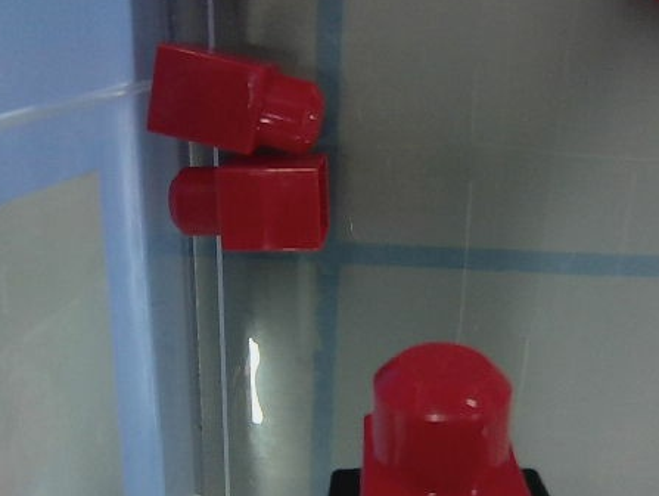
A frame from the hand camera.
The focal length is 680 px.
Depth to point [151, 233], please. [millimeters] 261mm or so.
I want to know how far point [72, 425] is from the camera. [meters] Around 0.207m.
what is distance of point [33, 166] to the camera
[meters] 0.185m from the camera.
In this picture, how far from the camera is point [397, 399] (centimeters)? I'd estimate 12.4cm.
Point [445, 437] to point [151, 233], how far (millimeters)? Somewhere around 171mm.
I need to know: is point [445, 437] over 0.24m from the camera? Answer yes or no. No
